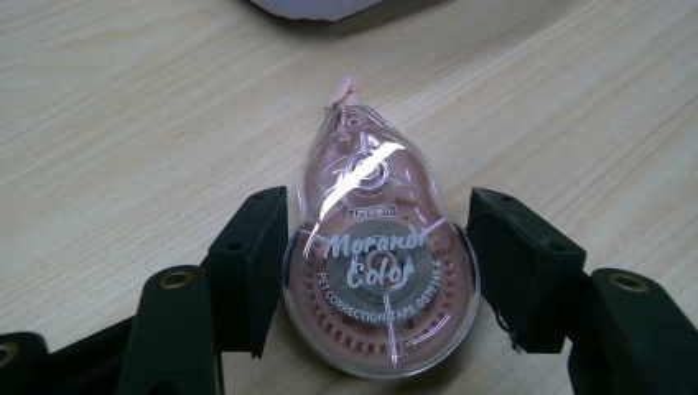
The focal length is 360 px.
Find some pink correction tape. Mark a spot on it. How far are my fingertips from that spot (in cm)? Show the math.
Where the fingertips would meet: pixel (379, 221), depth ≈ 11.4 cm
Pink correction tape: pixel (381, 283), depth ≈ 7.9 cm
Forward = object depth - fingertip depth = 7.9 - 11.4 = -3.5 cm
Right of the fingertips ≈ -0.3 cm
Down from the fingertips ≈ 1.1 cm
Distance = sqrt(forward^2 + right^2 + down^2) = sqrt((-3.5)^2 + (-0.3)^2 + 1.1^2) = 3.7 cm
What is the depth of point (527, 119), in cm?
13.4
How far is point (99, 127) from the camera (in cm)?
13.3
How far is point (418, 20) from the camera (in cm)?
16.0
